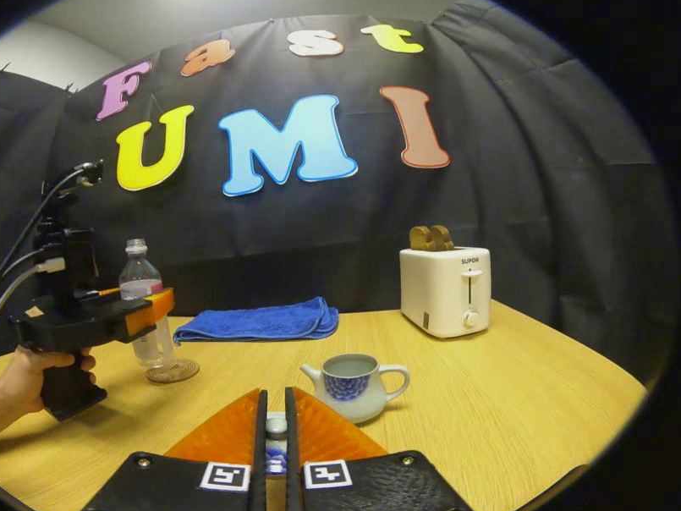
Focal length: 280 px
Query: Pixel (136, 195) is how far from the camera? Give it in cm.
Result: 62.5 cm
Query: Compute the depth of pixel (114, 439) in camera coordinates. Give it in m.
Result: 0.141 m
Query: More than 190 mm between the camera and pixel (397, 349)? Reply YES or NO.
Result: YES
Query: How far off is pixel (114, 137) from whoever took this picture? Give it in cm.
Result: 61.4 cm
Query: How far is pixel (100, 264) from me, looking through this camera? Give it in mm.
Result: 593 mm
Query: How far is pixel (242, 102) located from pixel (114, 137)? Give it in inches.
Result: 19.2 in
